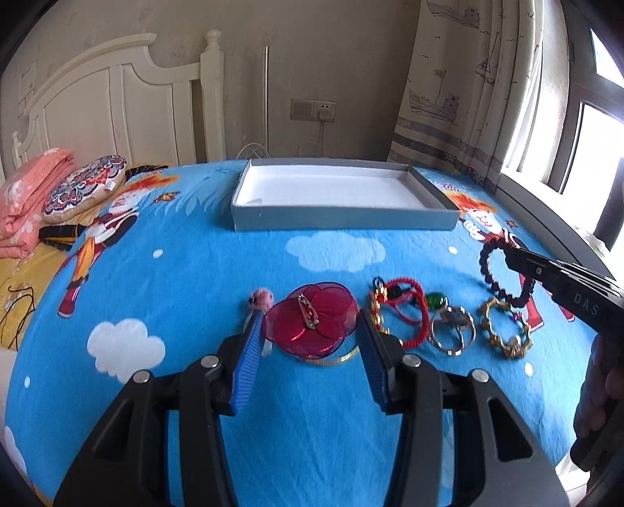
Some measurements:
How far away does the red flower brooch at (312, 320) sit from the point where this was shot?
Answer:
4.2 in
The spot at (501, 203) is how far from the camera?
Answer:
16.6 in
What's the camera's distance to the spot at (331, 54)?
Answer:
26.6 in
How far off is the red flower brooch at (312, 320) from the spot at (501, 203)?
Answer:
22.3 in
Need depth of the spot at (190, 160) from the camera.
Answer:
33.0 in
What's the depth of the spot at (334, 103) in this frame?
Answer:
31.8 in
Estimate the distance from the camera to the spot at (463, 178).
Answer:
20.2 in
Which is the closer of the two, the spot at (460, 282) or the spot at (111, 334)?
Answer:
the spot at (111, 334)
